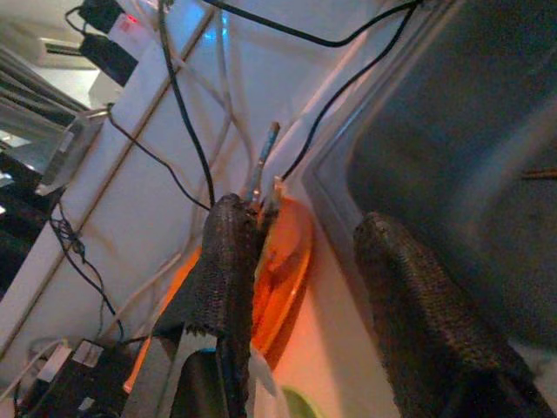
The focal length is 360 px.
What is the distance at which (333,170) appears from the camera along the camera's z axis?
0.372 meters

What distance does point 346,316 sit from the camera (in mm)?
211

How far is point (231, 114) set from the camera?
45.0cm

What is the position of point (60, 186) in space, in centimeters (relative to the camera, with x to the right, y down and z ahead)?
(-29.1, -3.5, 45.9)

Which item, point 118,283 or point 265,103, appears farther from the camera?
point 118,283

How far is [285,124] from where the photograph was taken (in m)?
0.468

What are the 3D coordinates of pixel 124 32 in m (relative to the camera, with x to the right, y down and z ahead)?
(-0.207, -0.238, 0.456)

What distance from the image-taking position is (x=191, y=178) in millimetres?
476

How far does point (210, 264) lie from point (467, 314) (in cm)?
4.9

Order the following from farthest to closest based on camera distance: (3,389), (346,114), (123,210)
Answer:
(3,389), (123,210), (346,114)

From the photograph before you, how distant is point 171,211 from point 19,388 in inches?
15.43

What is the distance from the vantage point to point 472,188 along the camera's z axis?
380 mm

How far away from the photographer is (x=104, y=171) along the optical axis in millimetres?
468

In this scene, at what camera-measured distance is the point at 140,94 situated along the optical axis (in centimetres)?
43.1

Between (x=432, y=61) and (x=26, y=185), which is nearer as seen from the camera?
(x=432, y=61)

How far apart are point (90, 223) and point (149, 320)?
0.597ft

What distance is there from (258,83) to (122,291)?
1.247 feet

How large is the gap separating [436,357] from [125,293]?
22.61 inches

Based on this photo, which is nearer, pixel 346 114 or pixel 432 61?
pixel 432 61

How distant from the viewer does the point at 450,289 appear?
6.7 cm

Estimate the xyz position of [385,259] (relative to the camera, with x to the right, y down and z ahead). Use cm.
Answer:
(2.4, 1.1, 8.1)

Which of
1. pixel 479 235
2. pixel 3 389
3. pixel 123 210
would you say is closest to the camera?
pixel 479 235

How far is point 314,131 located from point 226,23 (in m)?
0.168
